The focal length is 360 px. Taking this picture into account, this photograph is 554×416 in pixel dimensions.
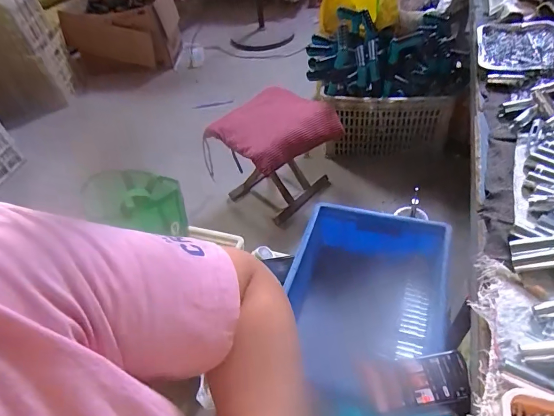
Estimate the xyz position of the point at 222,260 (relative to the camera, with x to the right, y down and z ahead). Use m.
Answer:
(-0.045, 0.045, 0.308)

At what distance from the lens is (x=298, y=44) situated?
244.0 cm

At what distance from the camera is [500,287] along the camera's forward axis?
429 millimetres

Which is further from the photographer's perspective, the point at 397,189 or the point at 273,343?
the point at 397,189

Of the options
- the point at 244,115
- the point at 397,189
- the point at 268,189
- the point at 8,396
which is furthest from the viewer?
the point at 397,189

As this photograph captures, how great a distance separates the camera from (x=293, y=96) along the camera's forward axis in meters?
1.34

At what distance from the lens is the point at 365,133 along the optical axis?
1.51m

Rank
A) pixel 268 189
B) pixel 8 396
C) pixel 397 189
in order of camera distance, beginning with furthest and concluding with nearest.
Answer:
1. pixel 397 189
2. pixel 268 189
3. pixel 8 396

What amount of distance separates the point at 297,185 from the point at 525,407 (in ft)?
4.32

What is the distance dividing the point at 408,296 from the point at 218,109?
65.33 inches

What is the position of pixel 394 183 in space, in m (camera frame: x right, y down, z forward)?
(0.543, -0.108, 1.653)

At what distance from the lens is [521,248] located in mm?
448

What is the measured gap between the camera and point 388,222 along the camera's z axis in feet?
2.67

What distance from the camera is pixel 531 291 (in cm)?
42.2

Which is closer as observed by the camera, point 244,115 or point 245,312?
point 245,312

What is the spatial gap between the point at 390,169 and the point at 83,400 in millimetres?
1594

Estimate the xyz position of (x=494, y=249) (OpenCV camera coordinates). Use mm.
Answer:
(298, 57, 474)

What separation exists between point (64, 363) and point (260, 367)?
0.15 metres

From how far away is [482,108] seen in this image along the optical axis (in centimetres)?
73.7

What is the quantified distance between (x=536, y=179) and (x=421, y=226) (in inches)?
10.38

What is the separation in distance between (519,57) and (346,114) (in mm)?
681

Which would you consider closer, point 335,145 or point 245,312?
point 245,312

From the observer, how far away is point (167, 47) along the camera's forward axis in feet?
7.92
